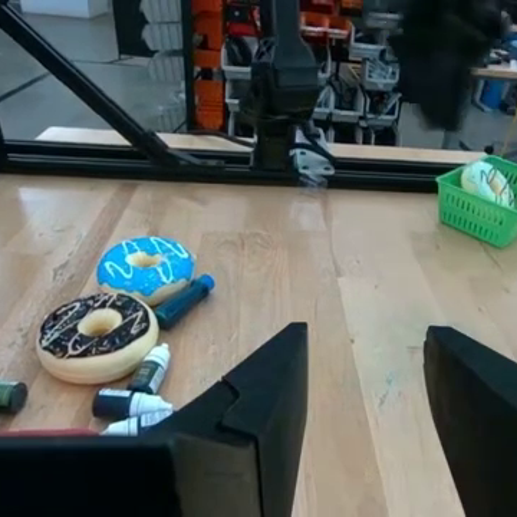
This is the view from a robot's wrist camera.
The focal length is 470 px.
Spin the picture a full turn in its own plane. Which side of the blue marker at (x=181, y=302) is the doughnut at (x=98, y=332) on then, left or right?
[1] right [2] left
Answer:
[2]
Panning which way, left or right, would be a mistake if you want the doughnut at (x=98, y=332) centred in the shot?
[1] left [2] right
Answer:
[2]
